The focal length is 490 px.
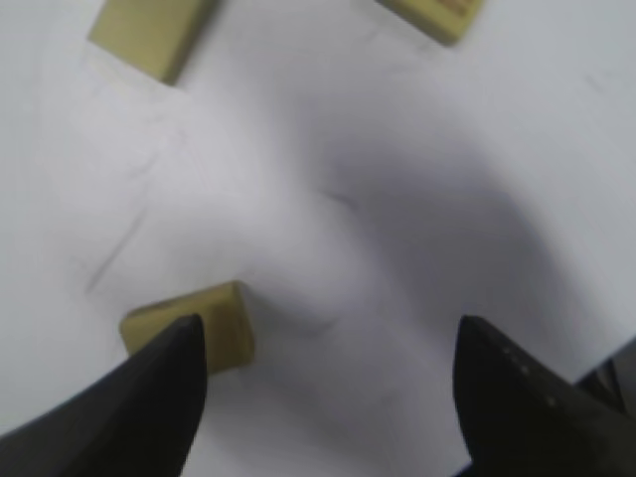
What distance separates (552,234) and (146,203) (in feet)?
0.406

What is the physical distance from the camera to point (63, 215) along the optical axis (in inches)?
5.60

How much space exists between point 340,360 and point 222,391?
3.8 cm

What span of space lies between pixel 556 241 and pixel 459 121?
4.9 centimetres

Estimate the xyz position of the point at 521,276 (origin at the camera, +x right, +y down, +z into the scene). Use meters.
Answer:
(0.064, 0.018, 0.155)

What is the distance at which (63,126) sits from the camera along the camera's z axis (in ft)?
0.454

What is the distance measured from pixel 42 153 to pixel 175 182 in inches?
1.46

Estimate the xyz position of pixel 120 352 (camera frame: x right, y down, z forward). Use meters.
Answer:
(-0.060, 0.040, 0.150)

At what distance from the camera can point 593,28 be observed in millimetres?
144

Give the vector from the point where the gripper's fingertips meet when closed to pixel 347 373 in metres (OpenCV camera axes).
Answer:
(0.007, 0.013, 0.036)

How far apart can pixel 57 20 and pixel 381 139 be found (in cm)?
9.5

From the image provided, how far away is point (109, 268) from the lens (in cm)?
14.6

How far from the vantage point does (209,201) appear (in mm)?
144

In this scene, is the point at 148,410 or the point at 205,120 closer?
the point at 148,410

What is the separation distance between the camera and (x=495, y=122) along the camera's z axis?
0.481 feet

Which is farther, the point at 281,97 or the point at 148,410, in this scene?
the point at 281,97

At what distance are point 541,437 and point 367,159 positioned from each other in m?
0.088

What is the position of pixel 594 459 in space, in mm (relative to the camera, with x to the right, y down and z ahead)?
(36, 31, 65)

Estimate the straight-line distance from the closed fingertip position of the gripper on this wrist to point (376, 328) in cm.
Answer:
3.8

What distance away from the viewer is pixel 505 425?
9.2 centimetres

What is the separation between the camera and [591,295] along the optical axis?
0.517 feet

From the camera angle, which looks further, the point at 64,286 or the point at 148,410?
the point at 64,286

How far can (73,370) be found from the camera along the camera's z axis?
150 mm

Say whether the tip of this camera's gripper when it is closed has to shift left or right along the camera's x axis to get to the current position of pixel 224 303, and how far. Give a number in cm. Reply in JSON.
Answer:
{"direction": "left", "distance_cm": 2.9}

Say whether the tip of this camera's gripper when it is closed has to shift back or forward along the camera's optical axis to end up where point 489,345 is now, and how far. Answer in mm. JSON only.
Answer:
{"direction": "back", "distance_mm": 19}
